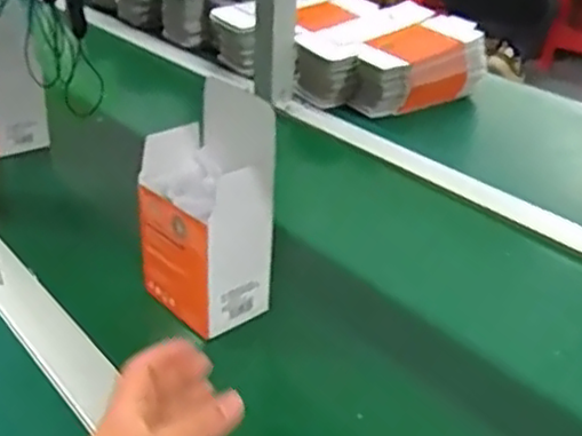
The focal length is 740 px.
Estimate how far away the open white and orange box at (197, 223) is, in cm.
56.7
